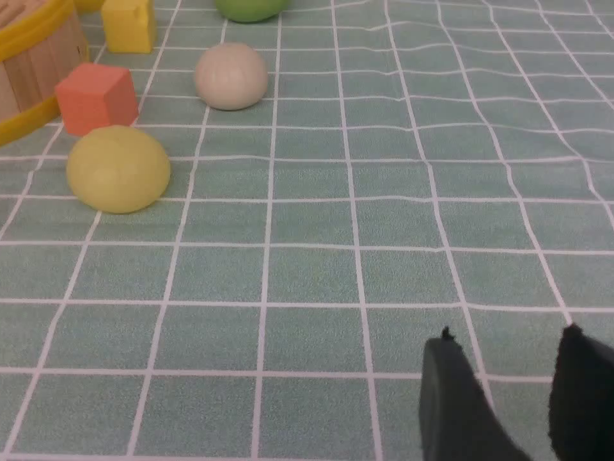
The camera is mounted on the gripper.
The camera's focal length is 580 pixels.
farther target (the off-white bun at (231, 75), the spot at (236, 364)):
The off-white bun at (231, 75).
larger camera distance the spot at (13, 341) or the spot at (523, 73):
The spot at (523, 73).
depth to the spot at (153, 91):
435 millimeters.
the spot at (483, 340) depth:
259 millimeters.
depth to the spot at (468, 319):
268 millimeters.
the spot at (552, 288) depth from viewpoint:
282 millimeters.
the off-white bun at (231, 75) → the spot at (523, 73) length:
216 millimeters.
